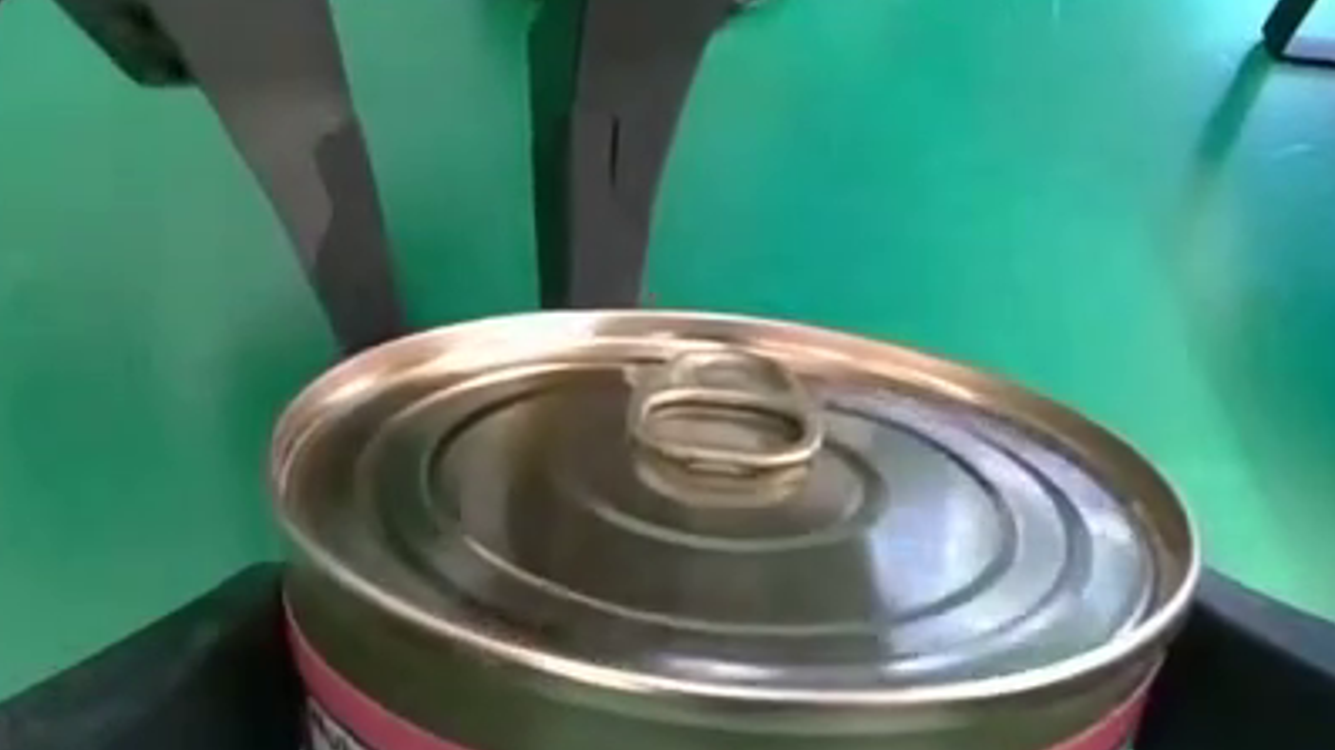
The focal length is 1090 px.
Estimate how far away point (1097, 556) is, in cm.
8.5
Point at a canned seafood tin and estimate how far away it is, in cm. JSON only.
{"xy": [734, 583], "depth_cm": 8.1}
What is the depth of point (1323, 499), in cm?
15.8
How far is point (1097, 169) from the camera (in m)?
0.198
